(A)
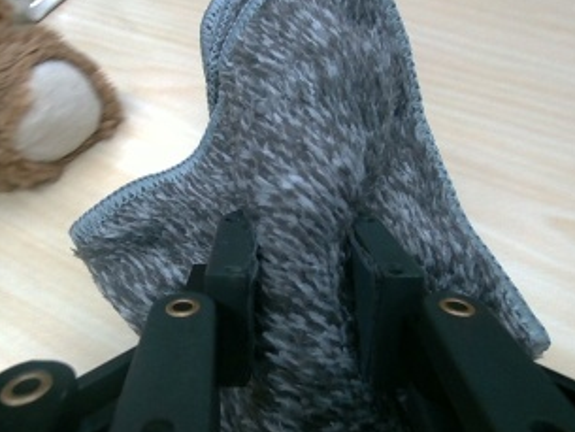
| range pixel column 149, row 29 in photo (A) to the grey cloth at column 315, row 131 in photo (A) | 9.2 inches |
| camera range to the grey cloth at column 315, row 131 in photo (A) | 3.8 inches |
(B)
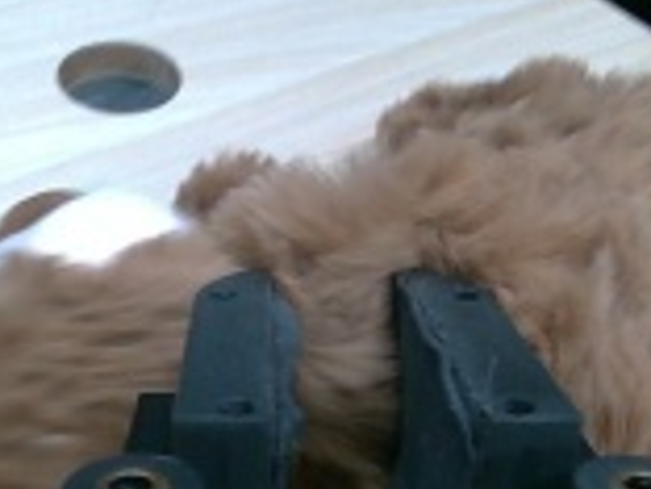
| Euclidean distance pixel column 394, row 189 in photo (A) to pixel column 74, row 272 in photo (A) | 6.0 inches |
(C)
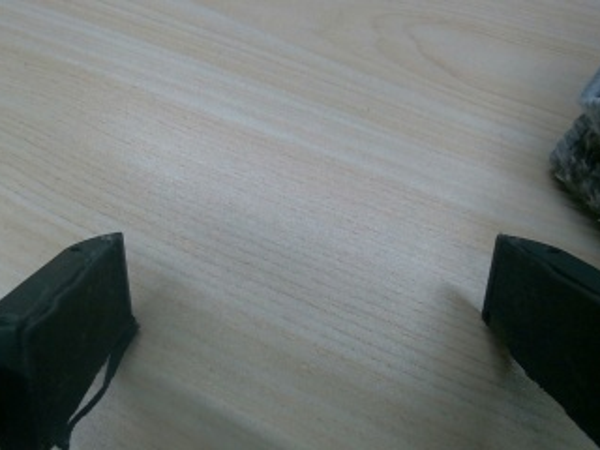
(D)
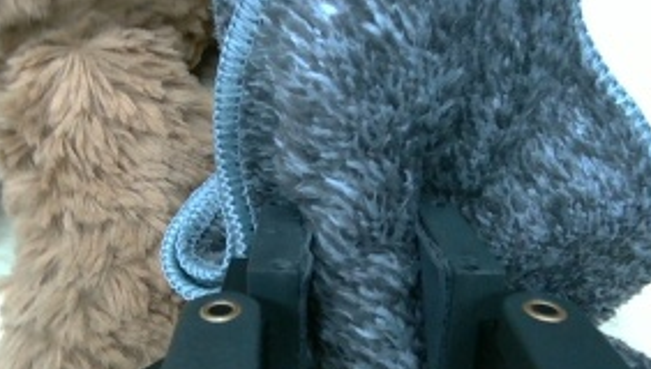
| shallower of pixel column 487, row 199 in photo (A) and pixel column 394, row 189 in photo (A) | Pixel column 394, row 189 in photo (A) |
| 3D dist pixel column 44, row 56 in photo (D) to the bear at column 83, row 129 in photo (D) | 1.0 inches |
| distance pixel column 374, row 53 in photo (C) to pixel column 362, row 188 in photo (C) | 2.3 inches |
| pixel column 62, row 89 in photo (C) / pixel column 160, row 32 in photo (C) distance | 1.6 inches |
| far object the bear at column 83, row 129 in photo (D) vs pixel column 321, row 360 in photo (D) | The bear at column 83, row 129 in photo (D) |
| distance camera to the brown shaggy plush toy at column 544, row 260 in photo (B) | 4.6 inches |
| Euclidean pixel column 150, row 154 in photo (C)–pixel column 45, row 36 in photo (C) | 2.8 inches |
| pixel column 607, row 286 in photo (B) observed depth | 4.6 inches |
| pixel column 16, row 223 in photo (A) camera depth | 7.8 inches |
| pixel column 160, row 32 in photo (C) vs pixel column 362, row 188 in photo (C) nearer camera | Pixel column 362, row 188 in photo (C) |
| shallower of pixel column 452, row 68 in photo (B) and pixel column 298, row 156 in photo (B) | Pixel column 298, row 156 in photo (B) |
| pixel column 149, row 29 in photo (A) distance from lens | 10.9 inches |
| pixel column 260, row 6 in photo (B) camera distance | 16.7 inches |
